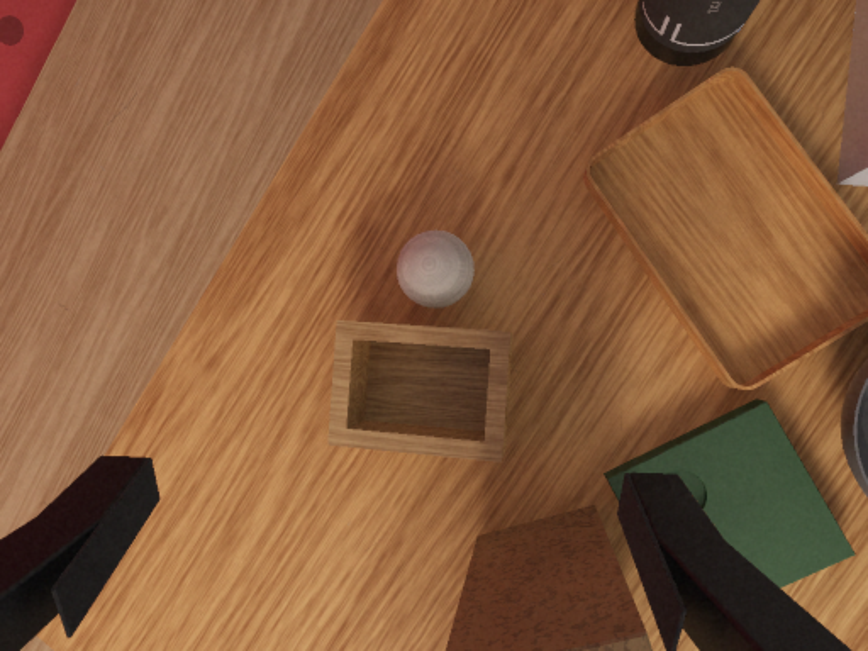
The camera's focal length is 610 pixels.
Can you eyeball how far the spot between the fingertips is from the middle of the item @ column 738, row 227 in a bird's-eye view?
15.4 centimetres
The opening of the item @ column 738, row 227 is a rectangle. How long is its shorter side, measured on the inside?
8.7 centimetres
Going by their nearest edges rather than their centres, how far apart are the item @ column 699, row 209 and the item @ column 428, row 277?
7.0 centimetres
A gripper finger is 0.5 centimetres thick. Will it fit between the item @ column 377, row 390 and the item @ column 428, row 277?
yes
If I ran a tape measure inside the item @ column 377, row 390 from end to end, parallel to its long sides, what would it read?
6.7 centimetres
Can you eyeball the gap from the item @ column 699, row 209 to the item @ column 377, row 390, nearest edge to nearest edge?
7.4 centimetres
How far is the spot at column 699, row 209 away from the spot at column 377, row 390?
19.2 centimetres
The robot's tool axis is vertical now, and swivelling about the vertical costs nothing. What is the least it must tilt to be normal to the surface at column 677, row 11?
90 degrees
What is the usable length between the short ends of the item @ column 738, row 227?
13.4 centimetres
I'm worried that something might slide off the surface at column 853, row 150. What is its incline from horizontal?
90 degrees
